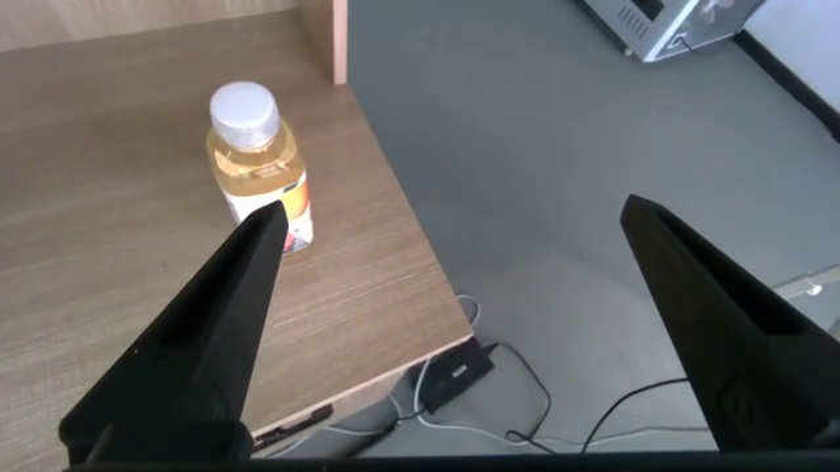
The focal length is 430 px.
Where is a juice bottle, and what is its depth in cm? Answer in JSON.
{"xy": [257, 165], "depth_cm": 29.2}
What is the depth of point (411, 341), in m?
0.401
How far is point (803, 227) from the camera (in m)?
1.629
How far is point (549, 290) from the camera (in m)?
1.337
